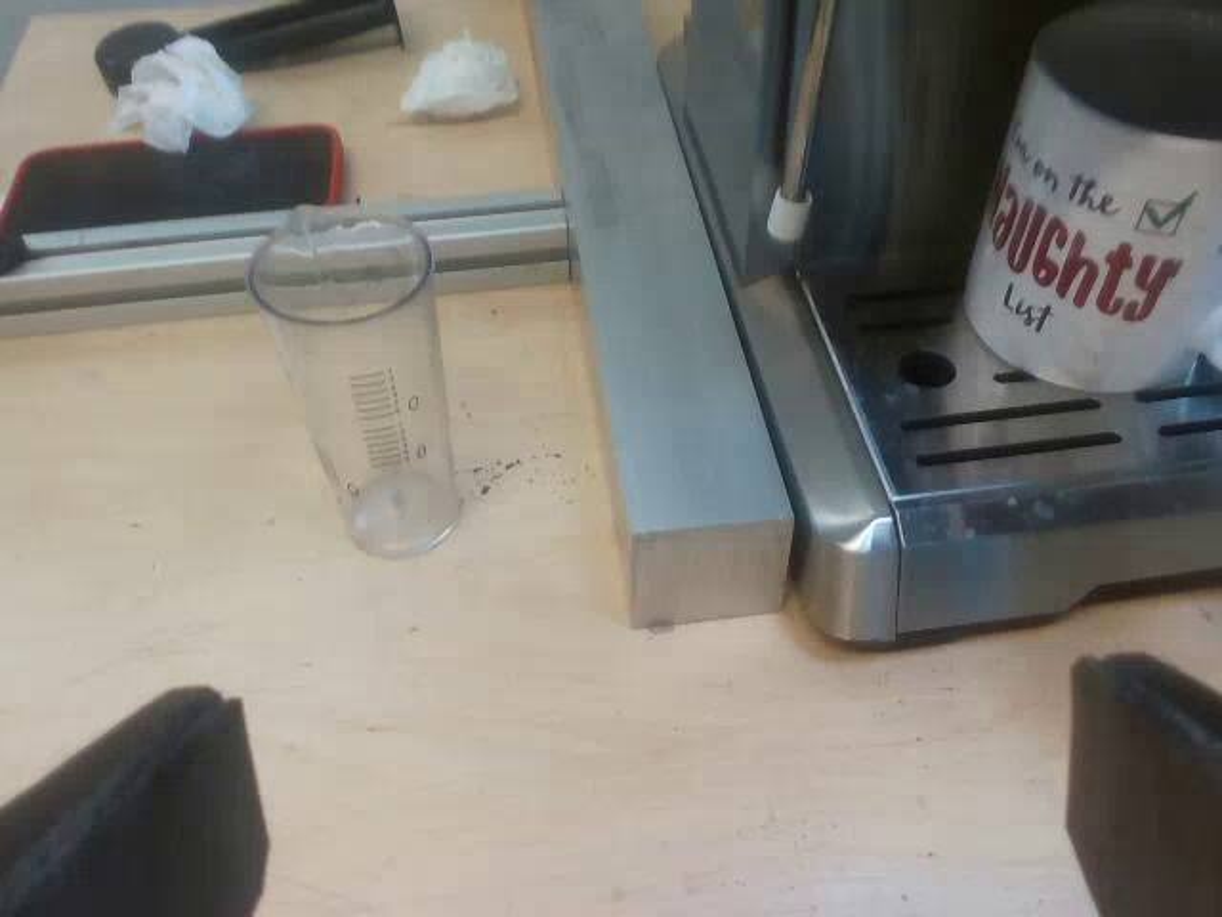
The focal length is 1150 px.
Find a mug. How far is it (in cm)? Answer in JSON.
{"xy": [1093, 291], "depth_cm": 34.5}
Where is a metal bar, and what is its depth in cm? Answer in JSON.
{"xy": [707, 520], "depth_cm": 35.1}
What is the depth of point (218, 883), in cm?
11.1
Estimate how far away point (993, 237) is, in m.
0.367
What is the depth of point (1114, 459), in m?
0.356
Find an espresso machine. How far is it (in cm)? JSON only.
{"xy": [969, 495], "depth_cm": 34.7}
